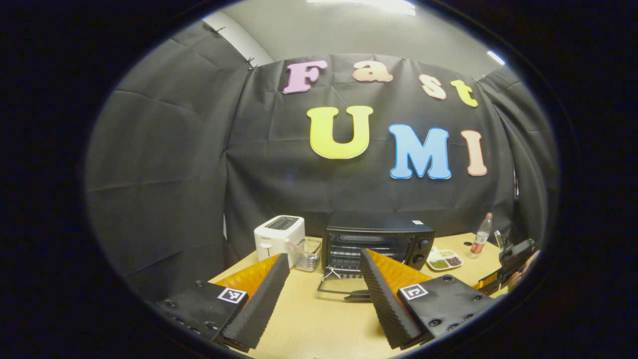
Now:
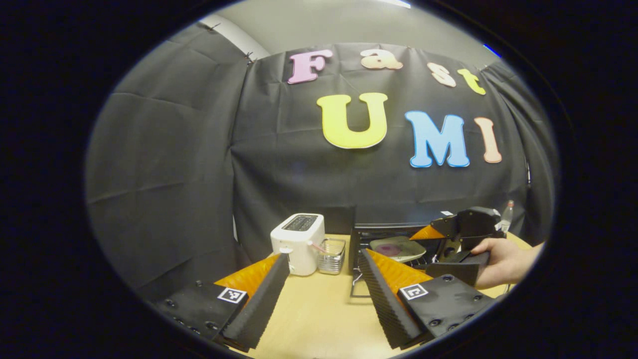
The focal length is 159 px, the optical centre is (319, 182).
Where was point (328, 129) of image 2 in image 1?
[314, 139]
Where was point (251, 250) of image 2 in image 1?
[238, 247]
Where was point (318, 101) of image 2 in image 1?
[308, 113]
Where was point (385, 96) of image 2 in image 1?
[370, 110]
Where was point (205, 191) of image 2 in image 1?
[200, 189]
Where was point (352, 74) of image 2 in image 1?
[343, 86]
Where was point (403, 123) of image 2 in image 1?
[386, 136]
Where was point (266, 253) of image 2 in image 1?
[250, 249]
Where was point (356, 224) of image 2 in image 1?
[328, 226]
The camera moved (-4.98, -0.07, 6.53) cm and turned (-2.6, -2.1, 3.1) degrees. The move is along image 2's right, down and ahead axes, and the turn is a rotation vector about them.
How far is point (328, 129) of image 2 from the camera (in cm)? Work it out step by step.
Same point in image 1: (314, 139)
Lens distortion: too large to triangulate
Estimated depth ≈ 71.8 cm
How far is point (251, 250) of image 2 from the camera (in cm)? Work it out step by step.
Same point in image 1: (238, 247)
Lens distortion: too large to triangulate
Estimated depth ≈ 85.9 cm
